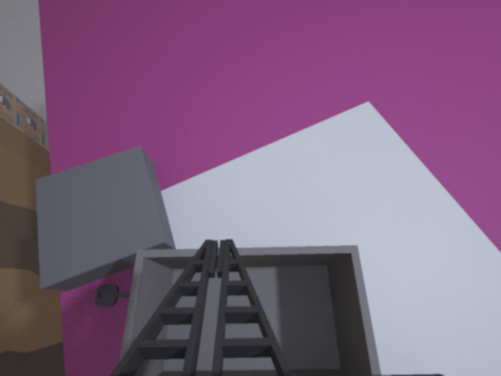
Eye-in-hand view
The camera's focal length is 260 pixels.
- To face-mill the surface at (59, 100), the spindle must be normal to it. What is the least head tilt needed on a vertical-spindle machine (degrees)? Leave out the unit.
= 0
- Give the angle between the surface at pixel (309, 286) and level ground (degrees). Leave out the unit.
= 0
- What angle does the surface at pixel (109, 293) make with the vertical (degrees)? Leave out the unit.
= 90
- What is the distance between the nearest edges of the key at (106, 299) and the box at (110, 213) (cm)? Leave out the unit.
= 0.7
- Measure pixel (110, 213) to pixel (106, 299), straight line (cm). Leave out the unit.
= 9.1
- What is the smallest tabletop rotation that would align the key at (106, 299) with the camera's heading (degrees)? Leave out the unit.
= 85
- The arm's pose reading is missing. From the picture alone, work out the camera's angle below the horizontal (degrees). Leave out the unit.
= 66
